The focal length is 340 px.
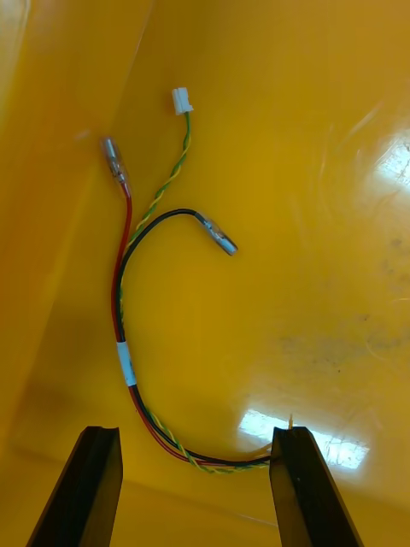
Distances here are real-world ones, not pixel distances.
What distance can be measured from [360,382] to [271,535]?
105 millimetres

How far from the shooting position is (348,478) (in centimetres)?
18.1

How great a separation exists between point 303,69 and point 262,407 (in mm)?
147

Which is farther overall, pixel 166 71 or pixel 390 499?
pixel 390 499

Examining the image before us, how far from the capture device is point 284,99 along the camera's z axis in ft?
0.408

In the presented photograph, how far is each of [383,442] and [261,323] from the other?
0.098 meters

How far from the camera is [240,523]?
0.610ft

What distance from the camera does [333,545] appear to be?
6.7 cm

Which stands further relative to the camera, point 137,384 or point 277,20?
point 137,384

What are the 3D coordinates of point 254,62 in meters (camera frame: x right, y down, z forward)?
(0.020, -0.076, 0.120)

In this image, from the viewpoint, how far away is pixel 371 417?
169 mm

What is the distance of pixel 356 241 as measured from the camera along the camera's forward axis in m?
0.141

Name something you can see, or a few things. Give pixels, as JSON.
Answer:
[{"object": "cable", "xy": [127, 363]}]

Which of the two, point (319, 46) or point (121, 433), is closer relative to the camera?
point (319, 46)

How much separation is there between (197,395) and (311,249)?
86 mm

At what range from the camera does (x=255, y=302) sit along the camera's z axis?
148mm

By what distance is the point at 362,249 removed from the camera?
14.2 centimetres

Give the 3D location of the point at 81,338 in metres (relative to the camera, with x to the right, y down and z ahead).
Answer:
(-0.052, 0.029, 0.152)
